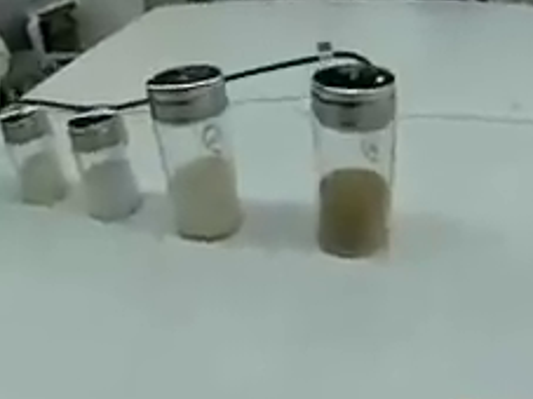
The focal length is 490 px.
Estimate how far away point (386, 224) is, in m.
0.33
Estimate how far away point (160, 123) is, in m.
0.34
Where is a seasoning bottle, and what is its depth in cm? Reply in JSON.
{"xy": [189, 97], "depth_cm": 32.0}
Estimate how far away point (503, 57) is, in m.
0.61
